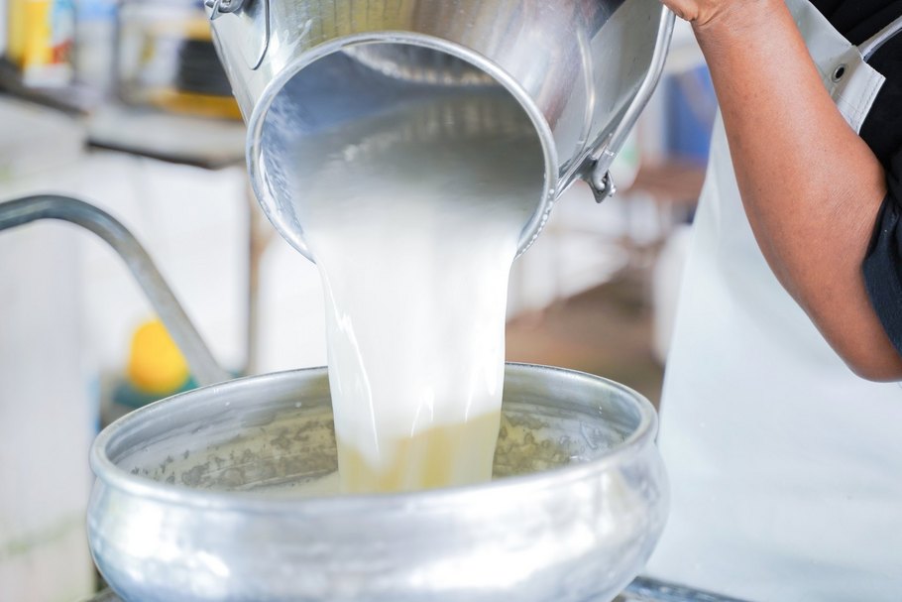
[INFO] the bowl rim maximum length (centimetres): 32.9
[INFO] closest to lens, the milk can handle seen at (629,116) or the bowl rim: bowl rim
